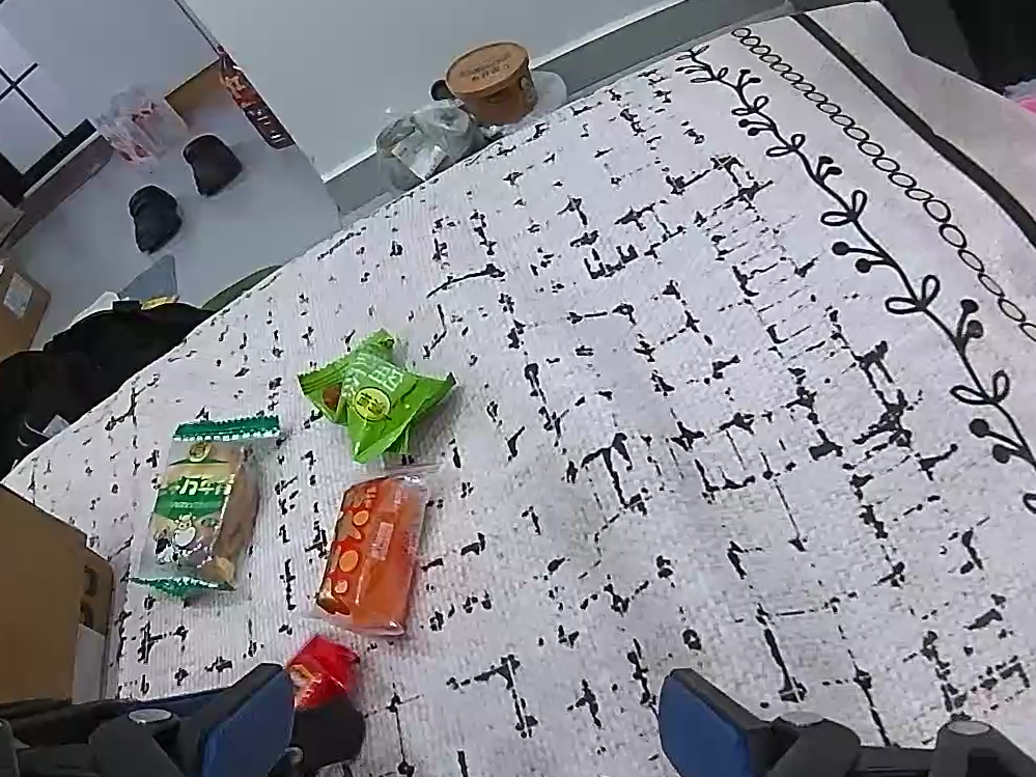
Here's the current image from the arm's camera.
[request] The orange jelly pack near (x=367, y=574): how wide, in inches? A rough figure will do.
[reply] 1
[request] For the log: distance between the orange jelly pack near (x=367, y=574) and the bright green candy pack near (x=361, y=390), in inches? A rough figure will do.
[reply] 3
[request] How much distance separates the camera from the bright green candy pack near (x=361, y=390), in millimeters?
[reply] 276
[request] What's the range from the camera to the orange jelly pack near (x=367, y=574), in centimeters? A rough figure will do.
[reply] 24
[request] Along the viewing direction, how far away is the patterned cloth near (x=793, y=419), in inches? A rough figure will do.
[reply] 9
